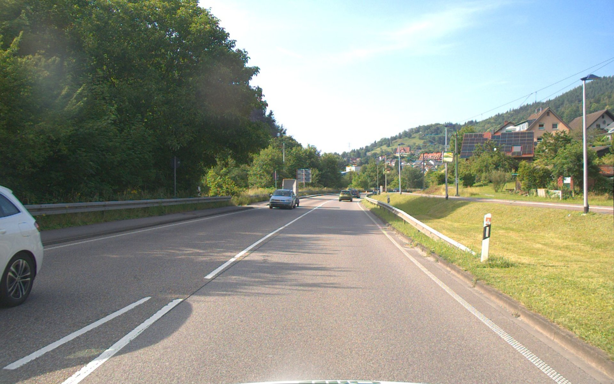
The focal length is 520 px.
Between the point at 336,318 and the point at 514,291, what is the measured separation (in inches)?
114

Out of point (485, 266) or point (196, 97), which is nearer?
point (485, 266)

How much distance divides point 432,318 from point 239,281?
3.51 metres

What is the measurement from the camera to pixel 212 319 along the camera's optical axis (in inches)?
242

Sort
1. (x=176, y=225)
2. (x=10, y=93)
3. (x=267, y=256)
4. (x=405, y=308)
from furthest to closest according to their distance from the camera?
(x=176, y=225) > (x=10, y=93) > (x=267, y=256) > (x=405, y=308)

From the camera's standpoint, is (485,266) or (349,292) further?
(485,266)

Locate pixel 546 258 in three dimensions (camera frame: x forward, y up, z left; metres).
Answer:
(11.73, -1.51, -5.33)

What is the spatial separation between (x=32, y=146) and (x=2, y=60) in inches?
103

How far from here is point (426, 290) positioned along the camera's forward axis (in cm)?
833

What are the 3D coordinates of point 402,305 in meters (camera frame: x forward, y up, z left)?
(7.17, -1.54, -1.26)

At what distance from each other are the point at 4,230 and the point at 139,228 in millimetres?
12091

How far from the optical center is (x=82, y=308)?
6573mm

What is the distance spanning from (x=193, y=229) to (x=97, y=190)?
5.67 m

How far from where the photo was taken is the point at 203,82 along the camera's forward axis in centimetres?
2853

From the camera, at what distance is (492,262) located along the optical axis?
31.8 feet

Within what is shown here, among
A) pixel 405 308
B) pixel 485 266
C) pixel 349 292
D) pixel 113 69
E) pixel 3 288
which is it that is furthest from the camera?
pixel 113 69

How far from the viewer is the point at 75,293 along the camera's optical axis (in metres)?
7.40

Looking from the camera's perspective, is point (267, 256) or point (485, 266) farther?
point (267, 256)

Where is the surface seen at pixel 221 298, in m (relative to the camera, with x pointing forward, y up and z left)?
(7.19, -1.45, 1.26)

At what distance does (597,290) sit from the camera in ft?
24.3

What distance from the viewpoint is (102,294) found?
735 cm

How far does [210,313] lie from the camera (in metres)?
6.44

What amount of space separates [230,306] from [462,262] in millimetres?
5215
